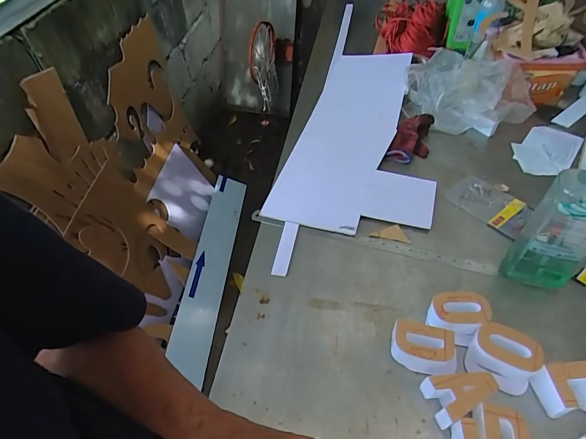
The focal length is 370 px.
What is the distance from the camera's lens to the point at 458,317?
1.822 ft

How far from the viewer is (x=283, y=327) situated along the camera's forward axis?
0.61 metres

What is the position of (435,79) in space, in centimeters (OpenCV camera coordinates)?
(35.3, -34.7, 91.9)

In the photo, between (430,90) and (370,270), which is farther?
(430,90)

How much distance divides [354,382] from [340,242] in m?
0.26

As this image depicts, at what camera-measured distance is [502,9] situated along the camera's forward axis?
1.02 m

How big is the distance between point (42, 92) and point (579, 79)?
1456mm

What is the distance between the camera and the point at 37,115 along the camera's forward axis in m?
0.96

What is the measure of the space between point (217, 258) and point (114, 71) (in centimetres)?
80.1

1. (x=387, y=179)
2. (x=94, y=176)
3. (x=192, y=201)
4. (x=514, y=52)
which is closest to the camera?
(x=387, y=179)

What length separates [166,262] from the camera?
1.46 meters

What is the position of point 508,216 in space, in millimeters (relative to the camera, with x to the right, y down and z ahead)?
(424, -6, 728)

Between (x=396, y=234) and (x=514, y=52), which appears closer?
(x=396, y=234)

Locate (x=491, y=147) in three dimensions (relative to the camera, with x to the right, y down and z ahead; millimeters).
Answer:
(481, -174, 896)

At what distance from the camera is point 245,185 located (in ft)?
6.13

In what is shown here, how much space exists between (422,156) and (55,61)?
1.01 metres

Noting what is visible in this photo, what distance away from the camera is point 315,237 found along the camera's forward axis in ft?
2.37

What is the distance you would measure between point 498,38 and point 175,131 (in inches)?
49.78

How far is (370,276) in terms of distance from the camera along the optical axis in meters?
0.65

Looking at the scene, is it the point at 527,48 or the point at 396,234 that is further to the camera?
the point at 527,48

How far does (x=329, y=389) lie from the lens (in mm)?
538

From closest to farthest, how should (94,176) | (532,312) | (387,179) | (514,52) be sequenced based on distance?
(532,312) → (387,179) → (514,52) → (94,176)

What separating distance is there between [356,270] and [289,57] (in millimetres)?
1894
